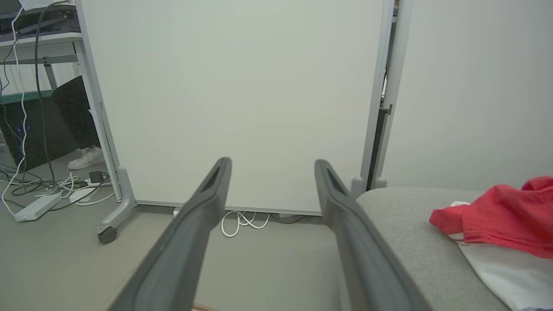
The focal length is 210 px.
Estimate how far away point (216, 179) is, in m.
0.088
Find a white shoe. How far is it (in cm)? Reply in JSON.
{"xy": [93, 156], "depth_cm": 152.3}
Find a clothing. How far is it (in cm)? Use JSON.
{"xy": [70, 94], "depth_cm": 133.0}
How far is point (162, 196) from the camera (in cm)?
92.0
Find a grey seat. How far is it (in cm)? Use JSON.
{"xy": [398, 207], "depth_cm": 40.9}
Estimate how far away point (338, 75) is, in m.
0.655
